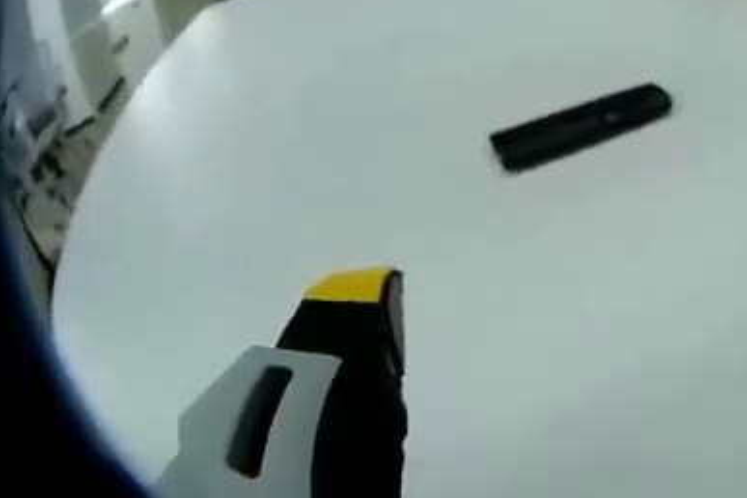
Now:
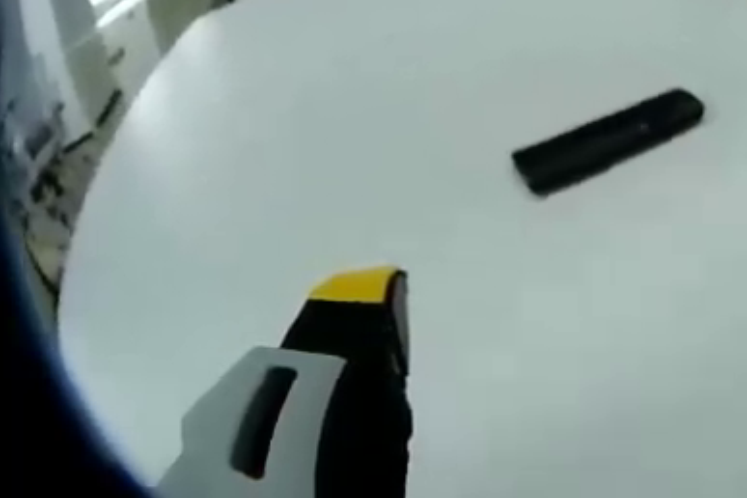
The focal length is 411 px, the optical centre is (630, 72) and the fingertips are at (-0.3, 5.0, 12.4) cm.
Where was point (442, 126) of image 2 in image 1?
[435, 119]
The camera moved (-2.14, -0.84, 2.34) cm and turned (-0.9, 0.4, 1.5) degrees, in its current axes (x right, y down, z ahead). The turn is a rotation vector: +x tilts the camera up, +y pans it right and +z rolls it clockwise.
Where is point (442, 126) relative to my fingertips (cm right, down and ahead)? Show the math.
Same point in image 1: (435, 119)
Lens distortion: too large to triangulate
Depth ~ 30.8 cm
Right of the camera ~ -15.3 cm
Down from the camera ~ 4.4 cm
Offset = (right, down, depth) - fingertips = (-15.3, 4.4, 30.8) - (-0.3, 5.0, 12.4) = (-15.0, -0.6, 18.4) cm
Would closing now pinch that exact spot? no
